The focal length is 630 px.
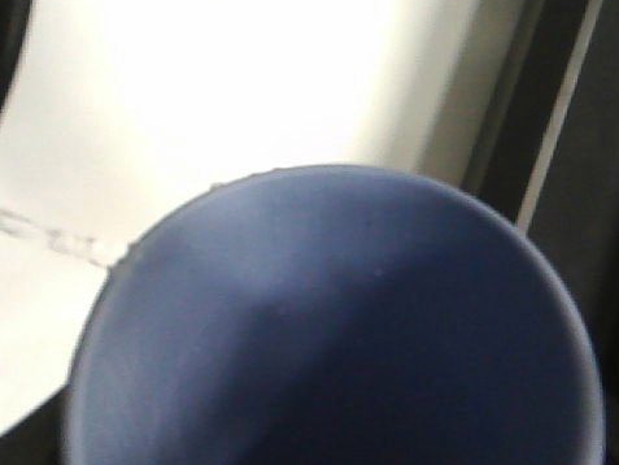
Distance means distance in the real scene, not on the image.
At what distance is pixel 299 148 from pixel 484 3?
142 mm

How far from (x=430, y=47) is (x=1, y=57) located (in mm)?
250

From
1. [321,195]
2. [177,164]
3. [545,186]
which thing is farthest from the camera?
[177,164]

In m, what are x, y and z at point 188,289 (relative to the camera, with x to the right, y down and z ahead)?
(-0.018, 0.008, 0.096)

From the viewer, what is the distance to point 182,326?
0.319 ft

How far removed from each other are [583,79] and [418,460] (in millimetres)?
256

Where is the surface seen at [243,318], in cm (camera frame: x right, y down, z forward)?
(-1.1, 1.4, 10.7)

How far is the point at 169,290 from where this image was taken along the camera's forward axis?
0.092 meters

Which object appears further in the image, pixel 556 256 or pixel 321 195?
pixel 556 256

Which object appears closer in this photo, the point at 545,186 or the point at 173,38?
the point at 545,186

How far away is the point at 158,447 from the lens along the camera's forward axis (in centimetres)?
9.6

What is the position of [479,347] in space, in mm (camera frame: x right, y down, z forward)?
(27, 18, 99)

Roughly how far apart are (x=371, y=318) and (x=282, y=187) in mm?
33

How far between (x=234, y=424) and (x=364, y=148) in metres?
0.265

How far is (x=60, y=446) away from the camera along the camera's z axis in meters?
0.072

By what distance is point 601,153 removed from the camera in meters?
0.315

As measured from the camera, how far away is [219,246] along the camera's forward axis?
96 millimetres

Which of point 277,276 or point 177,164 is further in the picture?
point 177,164

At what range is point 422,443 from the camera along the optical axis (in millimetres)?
118

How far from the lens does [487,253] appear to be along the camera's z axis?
9.2cm

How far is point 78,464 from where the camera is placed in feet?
0.236

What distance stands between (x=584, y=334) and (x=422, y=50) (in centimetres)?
31.8

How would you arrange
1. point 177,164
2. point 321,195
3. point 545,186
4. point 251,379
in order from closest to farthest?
1. point 321,195
2. point 251,379
3. point 545,186
4. point 177,164
